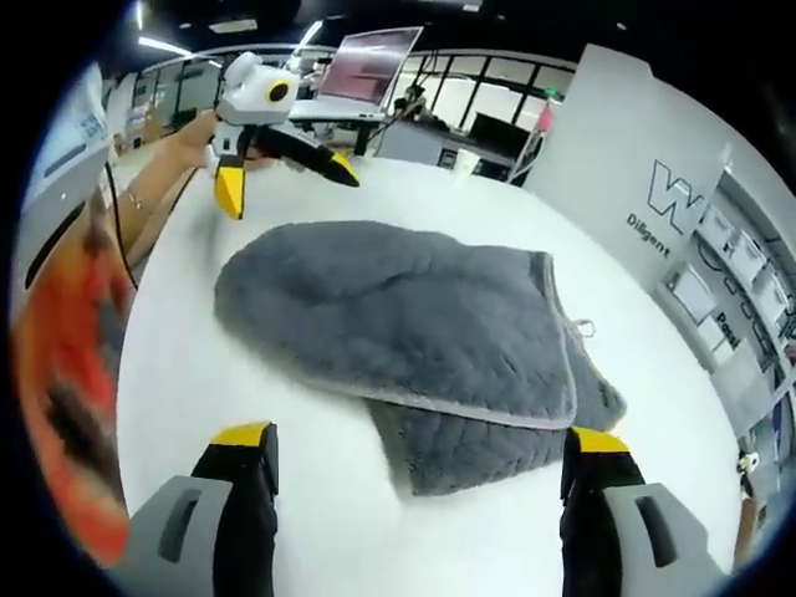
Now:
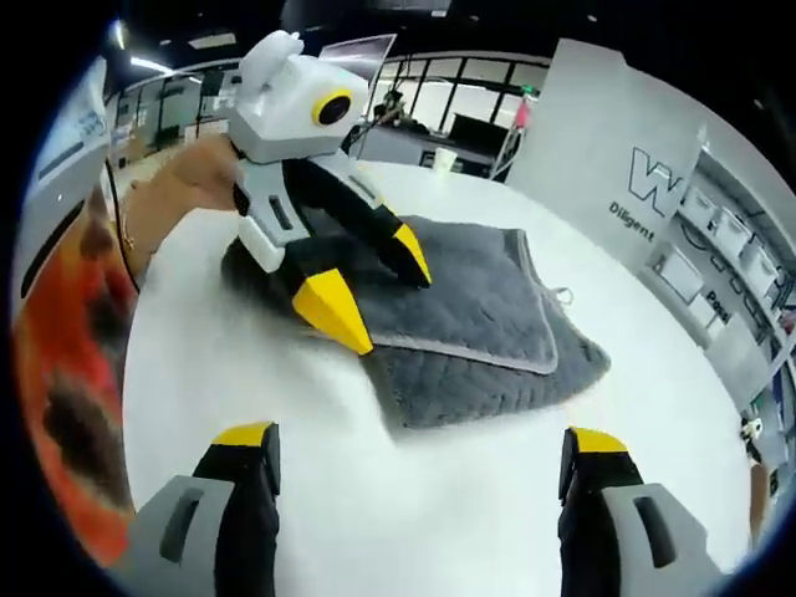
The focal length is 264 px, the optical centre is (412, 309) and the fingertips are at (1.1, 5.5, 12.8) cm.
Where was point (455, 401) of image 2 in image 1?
[470, 471]
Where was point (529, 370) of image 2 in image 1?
[548, 428]
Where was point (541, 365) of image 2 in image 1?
[561, 420]
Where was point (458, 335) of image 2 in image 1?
[479, 394]
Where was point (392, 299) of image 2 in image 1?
[407, 345]
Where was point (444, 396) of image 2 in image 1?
[458, 466]
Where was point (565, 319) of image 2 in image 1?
[585, 356]
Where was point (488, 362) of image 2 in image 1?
[507, 424]
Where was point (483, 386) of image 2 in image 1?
[500, 451]
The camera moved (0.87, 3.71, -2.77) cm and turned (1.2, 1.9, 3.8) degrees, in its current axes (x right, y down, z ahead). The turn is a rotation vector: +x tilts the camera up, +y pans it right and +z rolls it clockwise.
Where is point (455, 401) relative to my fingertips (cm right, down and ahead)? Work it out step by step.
Match in image 1: (470, 471)
Lens distortion: too large to triangulate
Depth by eye: about 15.9 cm
Right of the camera: about 2.7 cm
Down from the camera: about 5.9 cm
From the fingertips = (right, down, depth) - fingertips = (2.7, 5.9, 15.9) - (1.1, 5.5, 12.8) = (1.6, 0.4, 3.1) cm
Between the fingers? no
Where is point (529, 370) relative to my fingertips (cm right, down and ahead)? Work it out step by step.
Match in image 1: (548, 428)
Lens distortion: too large to triangulate
Depth by eye: about 19.6 cm
Right of the camera: about 9.5 cm
Down from the camera: about 5.0 cm
From the fingertips = (right, down, depth) - fingertips = (9.5, 5.0, 19.6) - (1.1, 5.5, 12.8) = (8.4, -0.5, 6.8) cm
Between the fingers? no
